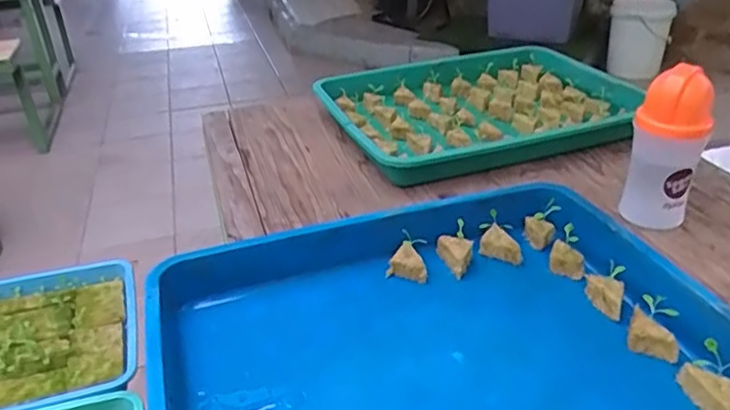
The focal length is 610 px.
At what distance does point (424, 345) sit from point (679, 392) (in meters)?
0.188

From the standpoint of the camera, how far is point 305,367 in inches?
19.29

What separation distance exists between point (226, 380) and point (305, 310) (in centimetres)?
9.2

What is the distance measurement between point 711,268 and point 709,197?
0.136 meters

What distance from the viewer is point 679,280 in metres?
0.476

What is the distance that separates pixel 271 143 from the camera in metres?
0.811

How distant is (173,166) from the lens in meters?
2.507

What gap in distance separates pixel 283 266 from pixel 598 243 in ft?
0.941

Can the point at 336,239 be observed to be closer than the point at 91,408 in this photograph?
Yes

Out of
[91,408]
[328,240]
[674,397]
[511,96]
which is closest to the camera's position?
[674,397]

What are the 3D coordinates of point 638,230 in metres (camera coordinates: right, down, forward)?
(0.283, 0.026, 0.630)

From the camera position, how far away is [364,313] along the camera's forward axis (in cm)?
53.4

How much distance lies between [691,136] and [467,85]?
40.2 cm

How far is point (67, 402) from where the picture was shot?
0.787 m

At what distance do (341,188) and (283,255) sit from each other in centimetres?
16.9

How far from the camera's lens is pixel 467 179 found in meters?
0.722

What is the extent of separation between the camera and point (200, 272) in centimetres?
52.9

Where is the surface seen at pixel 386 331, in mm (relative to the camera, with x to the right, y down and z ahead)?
(18, 105, 506)

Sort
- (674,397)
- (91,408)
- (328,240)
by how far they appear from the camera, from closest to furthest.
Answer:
(674,397) < (328,240) < (91,408)

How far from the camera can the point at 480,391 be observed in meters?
0.445

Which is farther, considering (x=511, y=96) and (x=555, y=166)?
(x=511, y=96)

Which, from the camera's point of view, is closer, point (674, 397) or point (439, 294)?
point (674, 397)

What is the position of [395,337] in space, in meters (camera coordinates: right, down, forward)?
(0.025, 0.108, 0.496)
